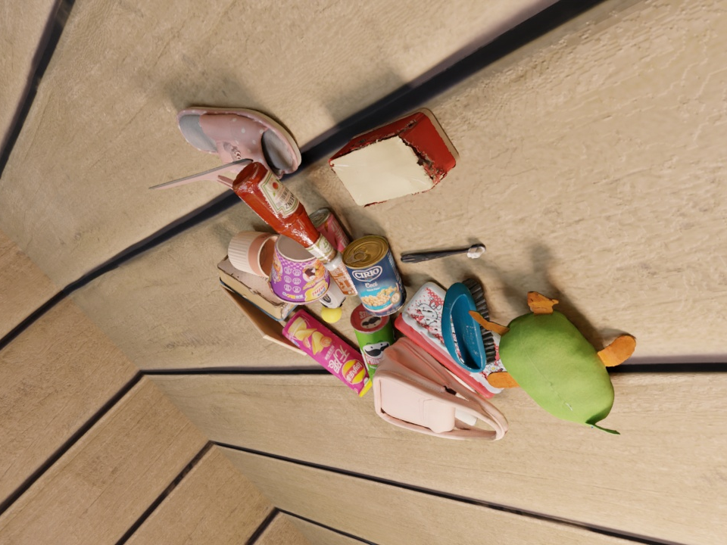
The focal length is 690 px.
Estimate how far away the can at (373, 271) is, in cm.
109.7
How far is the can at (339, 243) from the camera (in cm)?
113.9
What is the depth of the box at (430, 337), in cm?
111.0
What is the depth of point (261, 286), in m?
1.34
